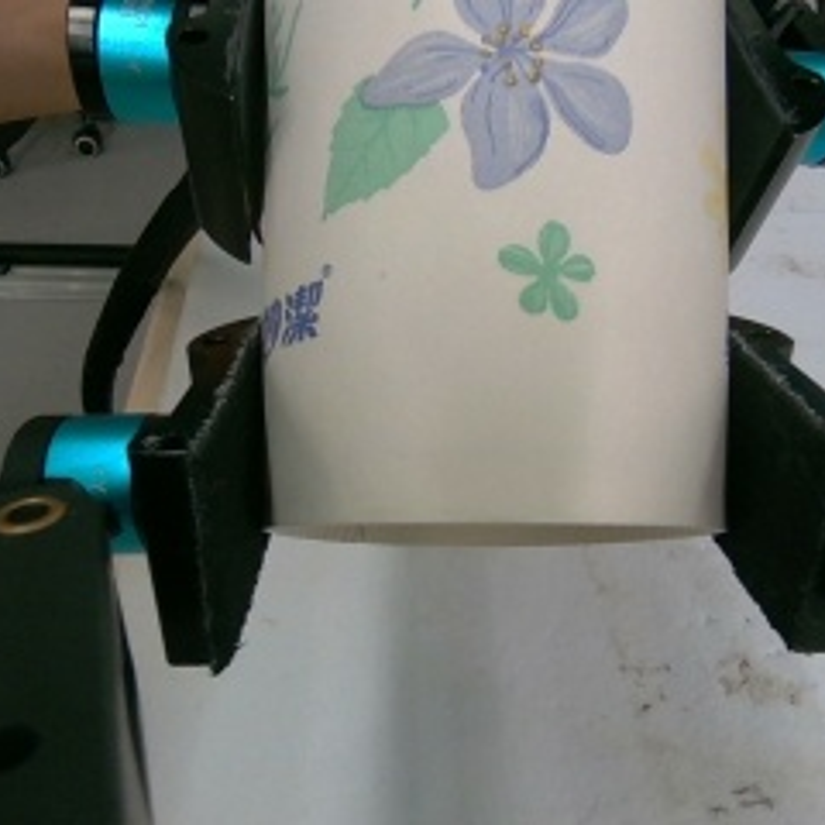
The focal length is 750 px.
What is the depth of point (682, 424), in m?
0.084
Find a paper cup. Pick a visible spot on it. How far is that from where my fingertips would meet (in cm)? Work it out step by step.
Where the fingertips would meet: at (481, 455), depth ≈ 11.2 cm
Paper cup: at (496, 314), depth ≈ 7.9 cm
Forward = object depth - fingertip depth = 7.9 - 11.2 = -3.3 cm
Right of the fingertips ≈ -0.1 cm
Down from the fingertips ≈ -1.7 cm
Distance = √(forward² + right² + down²) = √((-3.3)² + (-0.1)² + (-1.7)²) = 3.7 cm
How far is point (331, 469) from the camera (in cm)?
8.3
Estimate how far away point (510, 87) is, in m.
0.080
